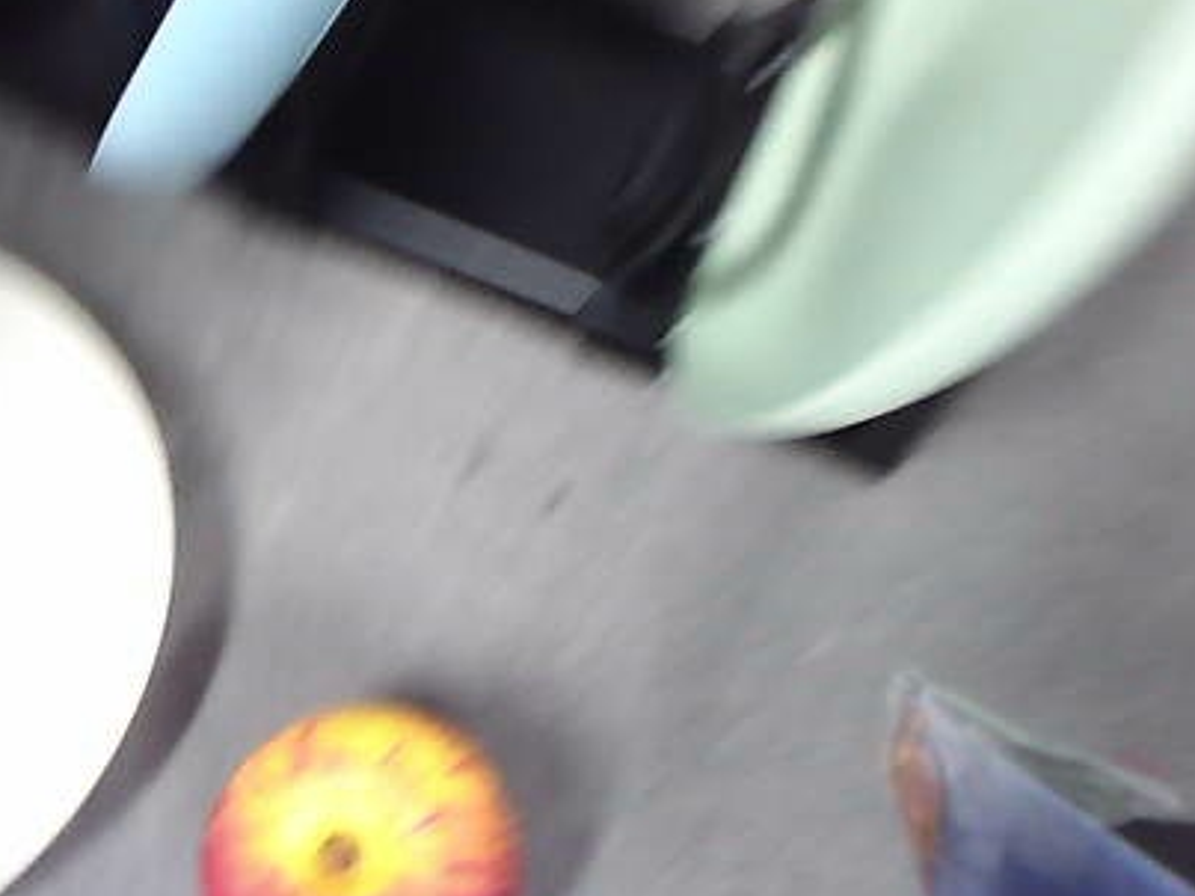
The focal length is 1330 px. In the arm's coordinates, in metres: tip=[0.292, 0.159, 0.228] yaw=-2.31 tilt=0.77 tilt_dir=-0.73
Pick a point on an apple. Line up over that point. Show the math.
Apple: at (360, 867)
Going straight down, the gripper lands at: (431, 870)
Error right in the picture ≈ -0.015 m
Error up in the picture ≈ 0.000 m
Picture right, in the arm's axes = (cos(yaw), sin(yaw)) = (cos(-2.31), sin(-2.31)) = (-0.674, -0.739)
Picture up, in the arm's axes = (-sin(yaw), cos(yaw)) = (0.739, -0.674)
Move = error right · picture right + error up · picture up = -0.015 · (-0.674, -0.739) + 0.000 · (0.739, -0.674) = (0.010, 0.011) m
Goal = tip + move = (0.292, 0.159) + (0.010, 0.011) = (0.302, 0.170) m
Length of the move = √(0.010² + 0.011²) = 0.015 m
Lined up already (within 0.02 m)? 0.015 < 0.02, so yes
